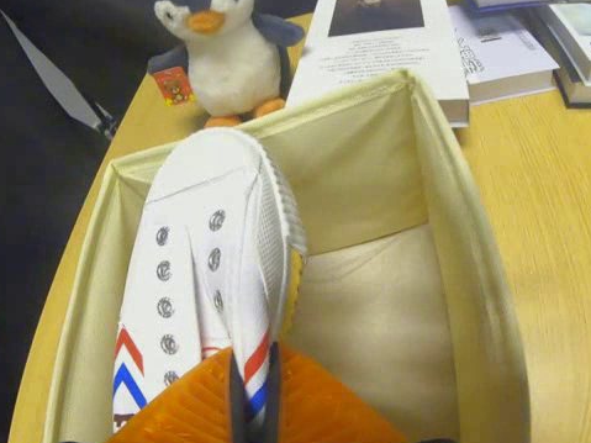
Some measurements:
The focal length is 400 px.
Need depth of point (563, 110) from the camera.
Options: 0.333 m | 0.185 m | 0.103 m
0.333 m
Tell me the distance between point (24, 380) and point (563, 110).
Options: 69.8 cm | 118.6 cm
69.8 cm
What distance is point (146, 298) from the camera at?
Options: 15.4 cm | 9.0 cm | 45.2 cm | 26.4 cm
15.4 cm
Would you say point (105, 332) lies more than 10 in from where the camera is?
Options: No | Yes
No
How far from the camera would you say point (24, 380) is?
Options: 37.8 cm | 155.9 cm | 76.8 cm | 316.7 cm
37.8 cm
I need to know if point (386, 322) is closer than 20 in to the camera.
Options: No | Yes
Yes
